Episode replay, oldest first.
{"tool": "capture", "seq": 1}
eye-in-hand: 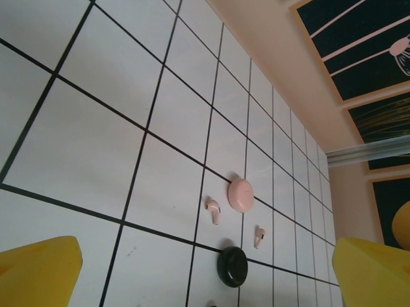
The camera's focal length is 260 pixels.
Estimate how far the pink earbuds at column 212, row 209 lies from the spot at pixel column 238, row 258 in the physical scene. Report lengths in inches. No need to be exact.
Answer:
3 inches
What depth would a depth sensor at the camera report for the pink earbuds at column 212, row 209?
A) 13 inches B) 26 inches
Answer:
A) 13 inches
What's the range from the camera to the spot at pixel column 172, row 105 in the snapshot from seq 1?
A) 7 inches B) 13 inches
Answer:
B) 13 inches
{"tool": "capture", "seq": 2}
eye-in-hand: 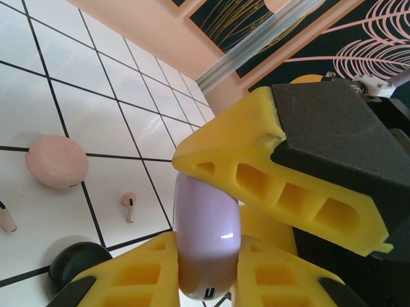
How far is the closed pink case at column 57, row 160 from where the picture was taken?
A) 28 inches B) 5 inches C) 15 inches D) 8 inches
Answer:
D) 8 inches
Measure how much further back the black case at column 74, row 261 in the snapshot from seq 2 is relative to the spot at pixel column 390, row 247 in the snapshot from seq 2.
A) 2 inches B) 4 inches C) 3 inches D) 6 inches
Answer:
B) 4 inches
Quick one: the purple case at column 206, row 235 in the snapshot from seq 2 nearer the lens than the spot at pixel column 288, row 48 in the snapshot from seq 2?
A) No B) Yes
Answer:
B) Yes
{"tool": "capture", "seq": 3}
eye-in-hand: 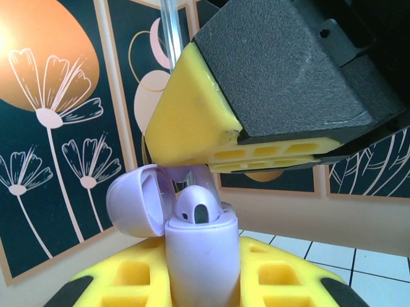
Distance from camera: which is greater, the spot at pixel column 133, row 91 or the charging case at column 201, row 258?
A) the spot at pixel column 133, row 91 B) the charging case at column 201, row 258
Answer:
A) the spot at pixel column 133, row 91
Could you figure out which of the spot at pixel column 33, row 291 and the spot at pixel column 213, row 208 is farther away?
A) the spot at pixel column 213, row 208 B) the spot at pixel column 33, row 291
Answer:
B) the spot at pixel column 33, row 291
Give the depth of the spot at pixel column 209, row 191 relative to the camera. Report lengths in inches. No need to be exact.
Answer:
3 inches
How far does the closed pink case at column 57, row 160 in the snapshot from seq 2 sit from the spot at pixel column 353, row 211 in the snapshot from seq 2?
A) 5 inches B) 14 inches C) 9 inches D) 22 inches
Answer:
C) 9 inches
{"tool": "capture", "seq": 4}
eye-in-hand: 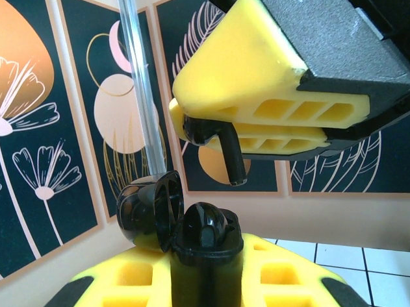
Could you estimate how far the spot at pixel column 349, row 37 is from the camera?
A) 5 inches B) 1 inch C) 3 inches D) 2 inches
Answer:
C) 3 inches
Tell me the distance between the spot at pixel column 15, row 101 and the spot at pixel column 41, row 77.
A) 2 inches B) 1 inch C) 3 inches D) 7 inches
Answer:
C) 3 inches
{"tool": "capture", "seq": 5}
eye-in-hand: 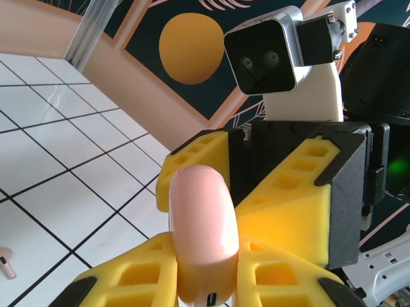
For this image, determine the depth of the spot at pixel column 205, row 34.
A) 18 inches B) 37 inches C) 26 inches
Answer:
C) 26 inches
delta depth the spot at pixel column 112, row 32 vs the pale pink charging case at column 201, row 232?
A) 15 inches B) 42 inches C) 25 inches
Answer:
C) 25 inches
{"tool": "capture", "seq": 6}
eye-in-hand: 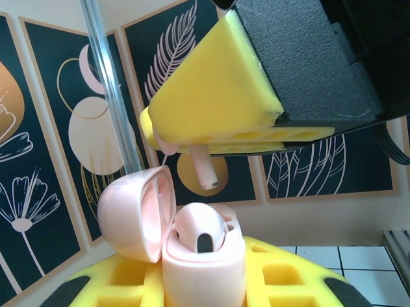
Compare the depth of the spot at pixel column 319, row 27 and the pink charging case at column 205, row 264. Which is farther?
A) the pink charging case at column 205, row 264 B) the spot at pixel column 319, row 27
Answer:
B) the spot at pixel column 319, row 27
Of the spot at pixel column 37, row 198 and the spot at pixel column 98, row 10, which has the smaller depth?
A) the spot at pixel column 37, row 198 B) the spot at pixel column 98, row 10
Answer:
A) the spot at pixel column 37, row 198
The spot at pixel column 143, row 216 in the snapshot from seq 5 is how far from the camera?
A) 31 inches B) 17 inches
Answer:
B) 17 inches
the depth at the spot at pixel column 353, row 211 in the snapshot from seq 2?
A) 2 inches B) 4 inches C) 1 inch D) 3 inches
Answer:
D) 3 inches
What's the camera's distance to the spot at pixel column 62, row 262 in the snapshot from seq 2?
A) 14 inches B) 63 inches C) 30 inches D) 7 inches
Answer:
D) 7 inches
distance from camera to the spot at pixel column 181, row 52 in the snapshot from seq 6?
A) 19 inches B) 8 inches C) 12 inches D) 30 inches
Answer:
D) 30 inches
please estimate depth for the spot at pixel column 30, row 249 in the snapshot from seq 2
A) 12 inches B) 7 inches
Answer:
B) 7 inches
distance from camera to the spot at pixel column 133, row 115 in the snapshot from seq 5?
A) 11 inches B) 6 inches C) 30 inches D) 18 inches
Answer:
C) 30 inches
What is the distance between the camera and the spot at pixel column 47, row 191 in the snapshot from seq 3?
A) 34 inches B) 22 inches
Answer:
B) 22 inches
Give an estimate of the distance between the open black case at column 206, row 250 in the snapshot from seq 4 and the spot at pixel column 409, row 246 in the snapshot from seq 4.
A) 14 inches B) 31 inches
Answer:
B) 31 inches
